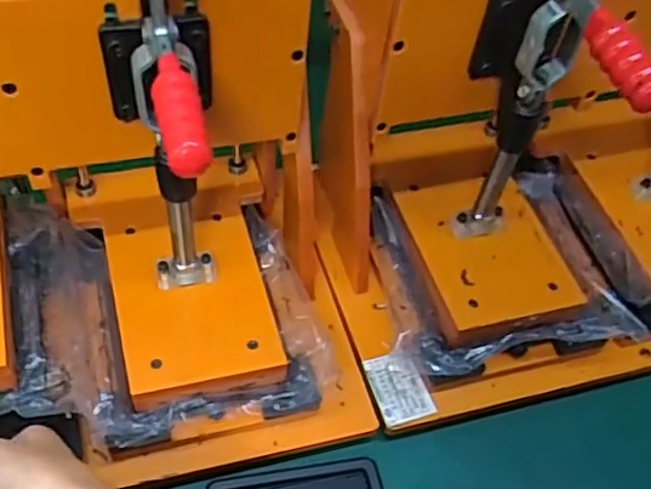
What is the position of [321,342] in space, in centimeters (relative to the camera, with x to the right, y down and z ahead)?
(-0.3, 6.8, 47.2)

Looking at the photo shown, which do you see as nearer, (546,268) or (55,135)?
(55,135)

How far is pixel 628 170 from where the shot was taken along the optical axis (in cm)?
59.1

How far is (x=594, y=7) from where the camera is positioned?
0.39 meters

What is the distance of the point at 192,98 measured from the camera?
1.036 feet

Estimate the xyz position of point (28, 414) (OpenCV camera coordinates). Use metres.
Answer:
(-0.173, 0.099, 0.388)

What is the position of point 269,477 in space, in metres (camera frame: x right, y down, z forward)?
(-0.038, 0.158, 0.455)

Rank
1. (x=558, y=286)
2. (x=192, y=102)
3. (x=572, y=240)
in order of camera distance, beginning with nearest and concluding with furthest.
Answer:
(x=192, y=102), (x=558, y=286), (x=572, y=240)

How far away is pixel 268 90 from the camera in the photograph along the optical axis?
1.419ft

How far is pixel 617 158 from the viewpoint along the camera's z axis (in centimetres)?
60.1

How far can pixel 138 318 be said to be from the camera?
46.2 cm

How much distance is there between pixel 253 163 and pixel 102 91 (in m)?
0.18

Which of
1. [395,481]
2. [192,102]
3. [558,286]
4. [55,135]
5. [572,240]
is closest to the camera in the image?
[192,102]

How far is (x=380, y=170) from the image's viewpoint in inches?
23.02

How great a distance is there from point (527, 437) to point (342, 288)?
18.1cm

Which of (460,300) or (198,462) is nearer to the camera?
(198,462)

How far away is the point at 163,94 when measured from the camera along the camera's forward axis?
1.035ft

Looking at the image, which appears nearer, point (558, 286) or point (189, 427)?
point (189, 427)

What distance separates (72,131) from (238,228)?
0.15 metres

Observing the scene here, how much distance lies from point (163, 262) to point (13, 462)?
18.2 cm

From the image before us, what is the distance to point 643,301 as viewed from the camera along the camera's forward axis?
53.5cm

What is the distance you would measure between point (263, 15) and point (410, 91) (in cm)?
11.9

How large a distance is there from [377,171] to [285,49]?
0.19m
